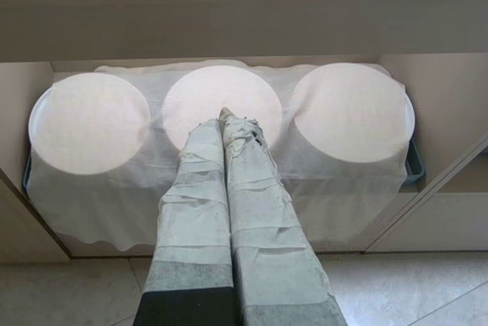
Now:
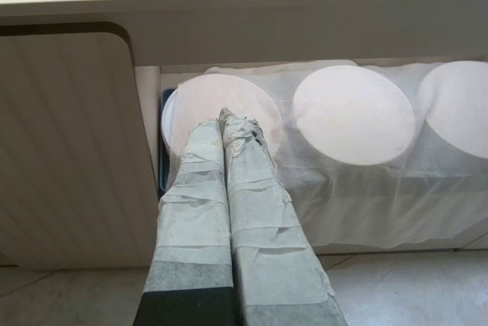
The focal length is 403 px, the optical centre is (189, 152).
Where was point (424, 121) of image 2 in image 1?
[292, 123]
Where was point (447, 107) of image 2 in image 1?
[318, 108]
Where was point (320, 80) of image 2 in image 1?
[196, 80]
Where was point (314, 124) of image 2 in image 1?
[181, 123]
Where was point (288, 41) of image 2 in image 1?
[46, 41]
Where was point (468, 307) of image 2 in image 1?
[366, 309]
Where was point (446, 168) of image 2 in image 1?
[308, 170]
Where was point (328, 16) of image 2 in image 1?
[64, 17]
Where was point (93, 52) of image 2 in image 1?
out of view
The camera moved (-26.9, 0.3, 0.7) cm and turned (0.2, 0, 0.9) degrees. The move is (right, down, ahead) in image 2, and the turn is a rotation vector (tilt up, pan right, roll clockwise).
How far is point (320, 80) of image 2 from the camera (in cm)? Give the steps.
Match in image 1: (196, 80)
Lens distortion: small
Without the rotation = (196, 80) rotated by (-0.2, 0, -0.9) degrees = (195, 81)
Disparity in x = 195 - 320 = -125 px
Pixels from centre = 195 - 189 = 6 px
Depth = (focal length * move right - pixels from centre * move ahead) / disparity = (403 * (-26.9) - 6 * 0.7) / (-125) = (-10840.7 - 4.2) / (-125) = -10844.9 / (-125) = 86.8 cm
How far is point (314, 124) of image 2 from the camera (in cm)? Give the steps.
Match in image 1: (181, 123)
Lens distortion: small
Without the rotation = (181, 123) rotated by (-0.2, 0, -0.9) degrees = (181, 125)
Disparity in x = 181 - 314 = -133 px
Pixels from centre = 181 - 189 = -8 px
Depth = (focal length * move right - pixels from centre * move ahead) / disparity = (403 * (-26.9) - (-8) * 0.7) / (-133) = (-10840.7 - (-5.6)) / (-133) = -10835.1 / (-133) = 81.5 cm
